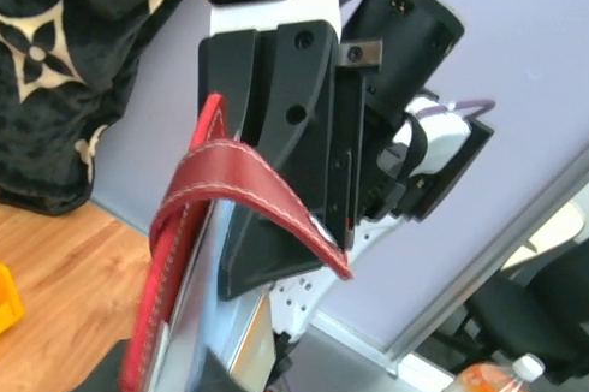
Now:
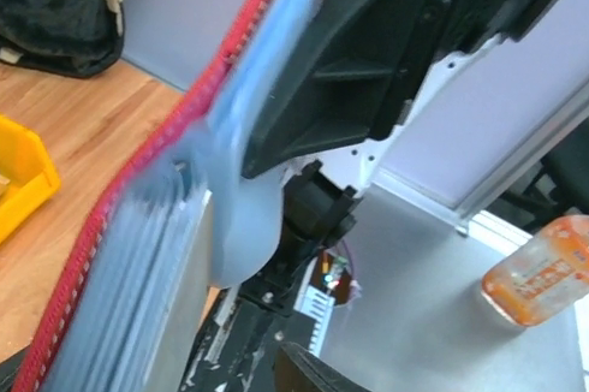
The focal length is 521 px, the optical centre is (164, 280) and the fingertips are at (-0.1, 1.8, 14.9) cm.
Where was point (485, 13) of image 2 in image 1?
[383, 190]
